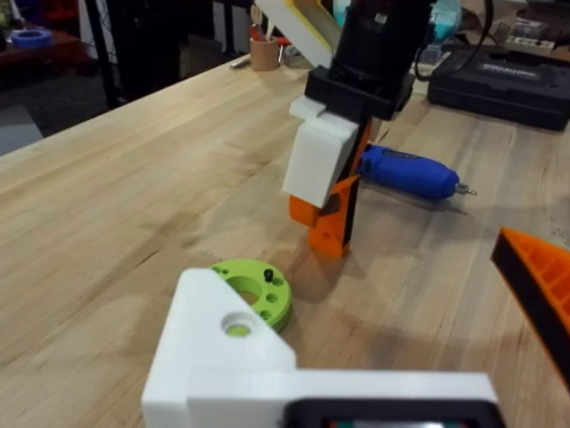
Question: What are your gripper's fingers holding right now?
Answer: Nothing

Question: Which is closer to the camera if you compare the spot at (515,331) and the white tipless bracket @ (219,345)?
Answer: the white tipless bracket @ (219,345)

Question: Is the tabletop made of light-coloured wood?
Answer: Yes, it is

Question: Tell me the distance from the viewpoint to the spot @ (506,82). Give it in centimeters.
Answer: 74.0 centimeters

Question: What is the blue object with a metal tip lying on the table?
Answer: A small rotary or power tool

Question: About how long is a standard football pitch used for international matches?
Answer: About 105 metres

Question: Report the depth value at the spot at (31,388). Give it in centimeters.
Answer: 31.2 centimeters

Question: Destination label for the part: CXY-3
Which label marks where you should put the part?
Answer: The part should go to CXY-3.

